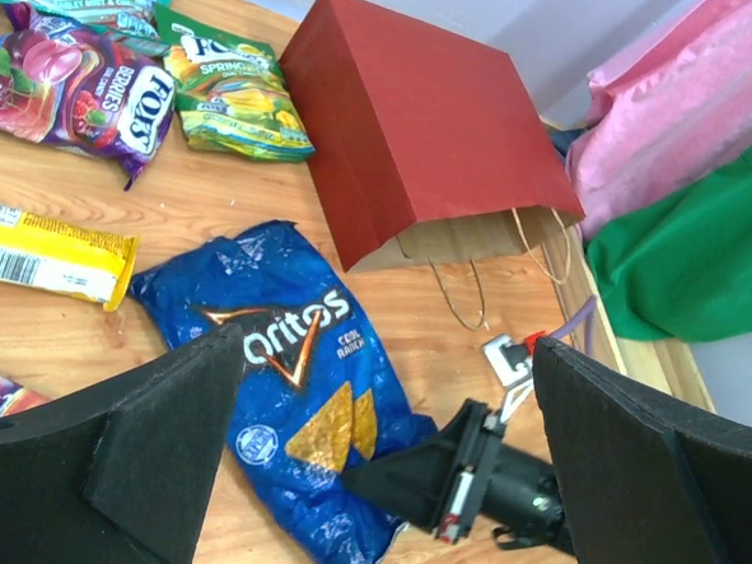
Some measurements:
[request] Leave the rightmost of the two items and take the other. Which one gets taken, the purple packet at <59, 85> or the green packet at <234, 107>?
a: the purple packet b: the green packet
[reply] a
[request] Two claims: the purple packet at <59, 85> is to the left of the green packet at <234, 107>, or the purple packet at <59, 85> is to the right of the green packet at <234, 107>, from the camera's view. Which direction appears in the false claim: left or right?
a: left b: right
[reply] b
